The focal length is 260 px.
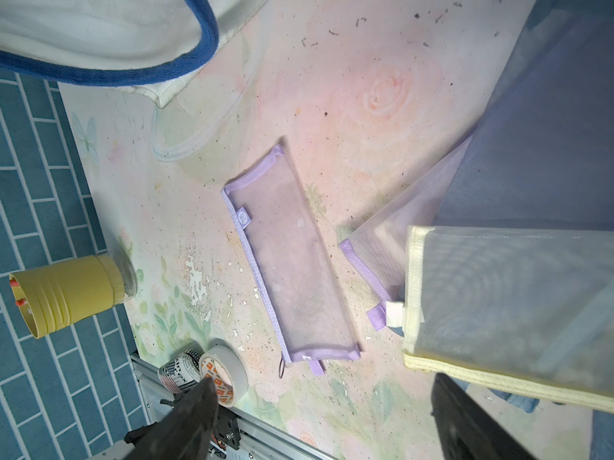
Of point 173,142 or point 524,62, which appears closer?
point 524,62

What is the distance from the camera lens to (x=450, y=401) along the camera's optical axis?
8.1 centimetres

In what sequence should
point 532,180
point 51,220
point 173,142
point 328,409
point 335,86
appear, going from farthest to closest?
point 51,220 → point 173,142 → point 328,409 → point 335,86 → point 532,180

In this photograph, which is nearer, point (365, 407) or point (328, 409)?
point (365, 407)

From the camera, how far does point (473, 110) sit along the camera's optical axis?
18.5 cm

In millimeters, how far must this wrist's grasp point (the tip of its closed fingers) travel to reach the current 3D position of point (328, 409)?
287

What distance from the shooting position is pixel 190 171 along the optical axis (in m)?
0.381

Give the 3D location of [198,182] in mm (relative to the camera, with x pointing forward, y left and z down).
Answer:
(377, 153, -62)

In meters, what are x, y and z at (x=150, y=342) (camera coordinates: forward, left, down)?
(0.600, 0.356, 0.242)

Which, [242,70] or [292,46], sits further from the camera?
[242,70]

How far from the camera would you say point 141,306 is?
1.913ft

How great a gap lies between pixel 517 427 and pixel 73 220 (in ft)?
2.747

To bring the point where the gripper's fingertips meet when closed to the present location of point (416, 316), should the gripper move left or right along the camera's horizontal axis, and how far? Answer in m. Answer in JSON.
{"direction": "right", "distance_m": 0.083}

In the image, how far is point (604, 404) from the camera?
159mm

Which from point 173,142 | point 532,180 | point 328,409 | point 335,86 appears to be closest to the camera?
point 532,180

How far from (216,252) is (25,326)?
1.607 ft

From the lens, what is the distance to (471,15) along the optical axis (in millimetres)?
175

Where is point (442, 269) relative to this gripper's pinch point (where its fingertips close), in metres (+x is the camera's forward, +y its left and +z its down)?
(0.090, -0.094, -0.026)

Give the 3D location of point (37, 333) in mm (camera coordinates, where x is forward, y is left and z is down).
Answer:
(455, 458, 164)

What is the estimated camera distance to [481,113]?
18.2 cm

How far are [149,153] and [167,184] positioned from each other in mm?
60

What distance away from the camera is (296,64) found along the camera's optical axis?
10.04 inches

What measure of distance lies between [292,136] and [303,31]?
8.6 cm

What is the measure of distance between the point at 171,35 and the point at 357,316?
1.030 feet

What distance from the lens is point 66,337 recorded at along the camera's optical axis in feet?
1.950

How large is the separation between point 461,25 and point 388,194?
12.0 cm

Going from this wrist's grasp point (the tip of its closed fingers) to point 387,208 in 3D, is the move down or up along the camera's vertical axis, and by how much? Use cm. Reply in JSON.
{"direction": "up", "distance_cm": 7.1}
